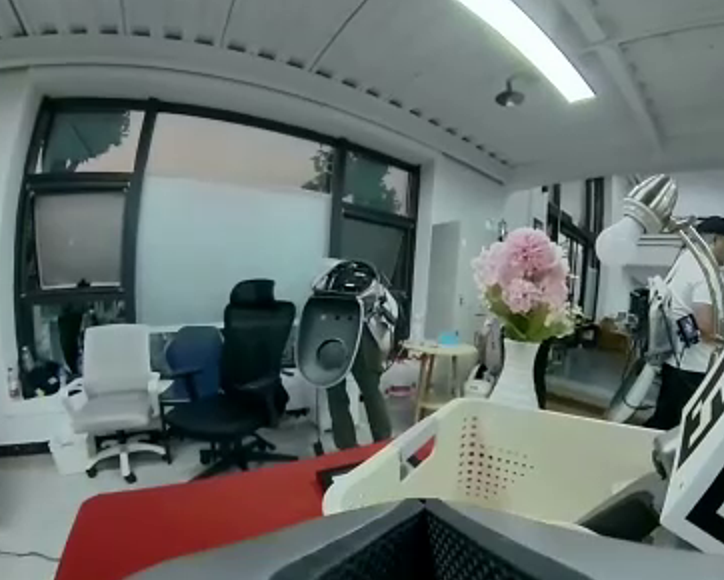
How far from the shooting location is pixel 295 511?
0.306 metres

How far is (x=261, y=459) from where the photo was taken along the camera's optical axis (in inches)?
62.99

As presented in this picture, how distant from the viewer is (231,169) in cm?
254.7

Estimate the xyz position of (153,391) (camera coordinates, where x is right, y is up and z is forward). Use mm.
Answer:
(-1255, -535, 1597)

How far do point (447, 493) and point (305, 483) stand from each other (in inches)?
8.04

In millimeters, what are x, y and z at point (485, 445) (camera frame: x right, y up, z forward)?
(140, -177, 299)

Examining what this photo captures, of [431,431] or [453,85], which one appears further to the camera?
[453,85]

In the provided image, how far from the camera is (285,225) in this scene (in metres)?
2.758

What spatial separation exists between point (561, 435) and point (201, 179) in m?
2.873

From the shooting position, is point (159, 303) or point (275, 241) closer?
point (159, 303)

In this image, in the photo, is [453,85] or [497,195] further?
[497,195]

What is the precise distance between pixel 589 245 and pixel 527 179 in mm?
3470

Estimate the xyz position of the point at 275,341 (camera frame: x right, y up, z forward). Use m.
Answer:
(-0.496, -0.276, 1.699)

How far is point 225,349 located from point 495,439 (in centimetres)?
180.0

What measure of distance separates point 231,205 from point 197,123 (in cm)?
78.1

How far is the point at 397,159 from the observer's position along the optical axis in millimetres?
3277

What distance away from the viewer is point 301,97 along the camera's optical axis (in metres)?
2.416

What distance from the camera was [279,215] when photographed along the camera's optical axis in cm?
273.2

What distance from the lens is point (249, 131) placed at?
2.616 metres

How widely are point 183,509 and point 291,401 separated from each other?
2.235 metres

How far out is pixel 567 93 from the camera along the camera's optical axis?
161.7cm

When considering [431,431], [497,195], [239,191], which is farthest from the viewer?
[497,195]

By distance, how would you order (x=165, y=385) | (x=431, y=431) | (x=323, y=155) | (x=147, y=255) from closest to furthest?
(x=431, y=431) → (x=165, y=385) → (x=147, y=255) → (x=323, y=155)
